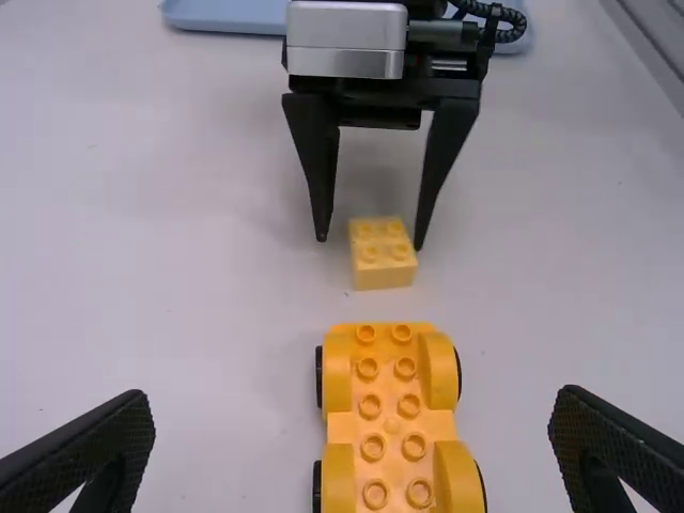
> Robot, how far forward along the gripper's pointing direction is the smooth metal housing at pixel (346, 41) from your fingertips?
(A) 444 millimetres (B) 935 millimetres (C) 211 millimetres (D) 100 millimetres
D
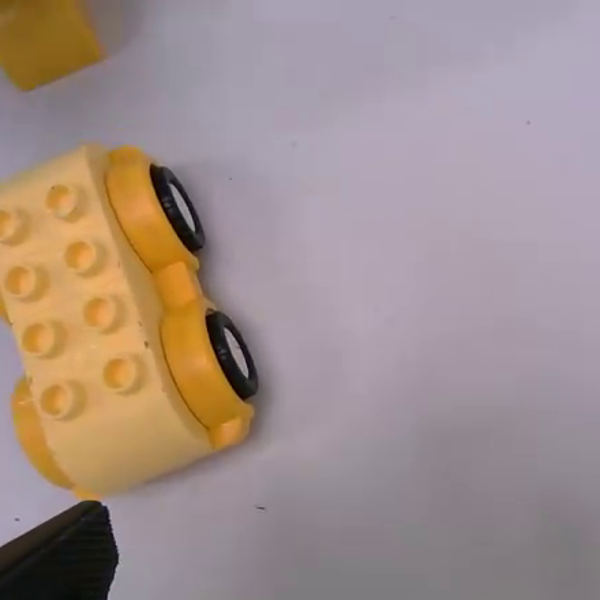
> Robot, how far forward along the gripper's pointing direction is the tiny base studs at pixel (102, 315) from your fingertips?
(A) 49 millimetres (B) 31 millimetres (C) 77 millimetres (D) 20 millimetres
A
